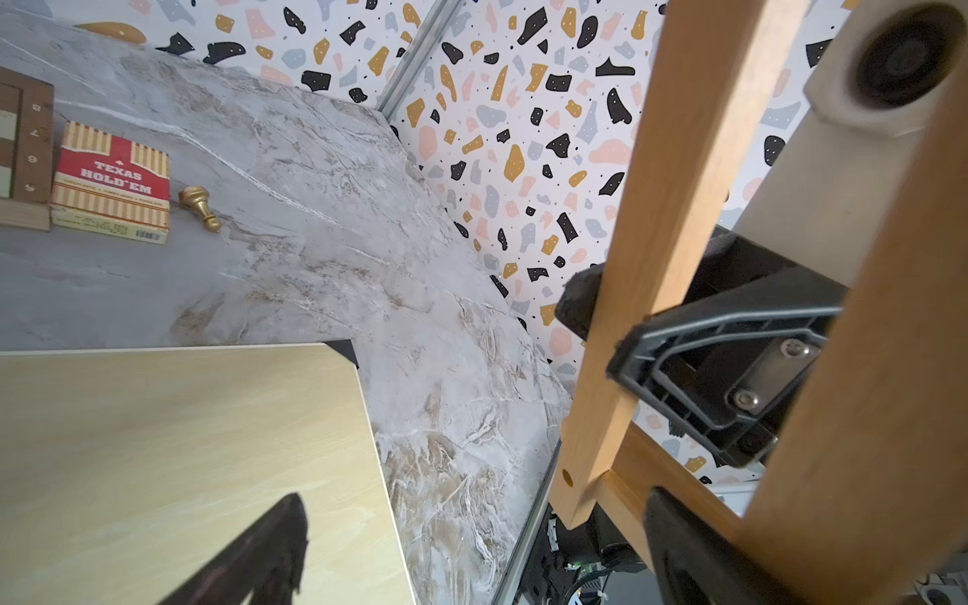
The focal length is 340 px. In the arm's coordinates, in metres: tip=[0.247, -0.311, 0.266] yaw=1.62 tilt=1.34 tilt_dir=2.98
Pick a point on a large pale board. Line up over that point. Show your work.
Large pale board: pixel (156, 444)
Going straight down, the gripper lands at: (478, 507)
Offset right in the picture ≈ -0.084 m
Offset up in the picture ≈ 0.080 m
Picture right, in the arm's axes = (cos(yaw), sin(yaw)) = (cos(1.62), sin(1.62)) = (-0.049, 0.999)
Picture up, in the arm's axes = (-sin(yaw), cos(yaw)) = (-0.999, -0.049)
Move = offset right · picture right + offset up · picture up = -0.084 · (-0.049, 0.999) + 0.080 · (-0.999, -0.049) = (-0.076, -0.088) m
Goal = tip + move = (0.247, -0.311) + (-0.076, -0.088) = (0.171, -0.399) m
Distance to move = √((-0.076)² + (-0.088)²) = 0.116 m
Already lined up (within 0.02 m)? 0.116 ≥ 0.02, so no
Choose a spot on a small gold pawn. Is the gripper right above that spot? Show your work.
Small gold pawn: pixel (193, 196)
Going straight down, the gripper lands at: (478, 507)
Offset right in the picture ≈ -0.170 m
Offset up in the picture ≈ 0.279 m
Picture right, in the arm's axes = (cos(yaw), sin(yaw)) = (cos(1.62), sin(1.62)) = (-0.049, 0.999)
Picture up, in the arm's axes = (-sin(yaw), cos(yaw)) = (-0.999, -0.049)
Move = offset right · picture right + offset up · picture up = -0.170 · (-0.049, 0.999) + 0.279 · (-0.999, -0.049) = (-0.270, -0.184) m
Goal = tip + move = (0.247, -0.311) + (-0.270, -0.184) = (-0.023, -0.495) m
Distance to move = √((-0.270)² + (-0.184)²) = 0.327 m
Lined up (within 0.02 m)? 0.327 ≥ 0.02, so no
